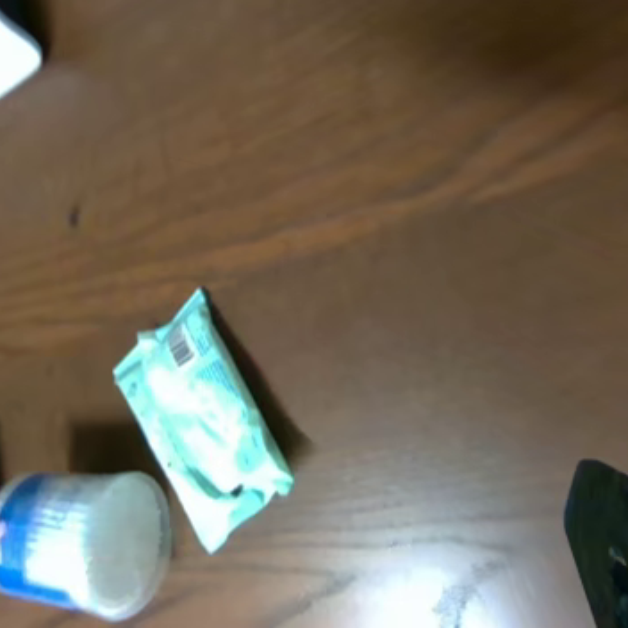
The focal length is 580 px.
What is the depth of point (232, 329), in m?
0.358
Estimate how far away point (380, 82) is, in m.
0.325
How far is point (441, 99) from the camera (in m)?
0.311
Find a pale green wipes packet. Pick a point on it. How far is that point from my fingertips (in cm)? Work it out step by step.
Where the fingertips would meet: at (262, 517), depth ≈ 9.5 cm
Pale green wipes packet: at (181, 380), depth ≈ 34.3 cm
Forward = object depth − fingertip depth = 34.3 − 9.5 = 24.8 cm
Right of the fingertips ≈ -4.9 cm
Down from the fingertips ≈ 1.0 cm
Total distance = √(forward² + right² + down²) = √(24.8² + (-4.9)² + 1.0²) = 25.3 cm
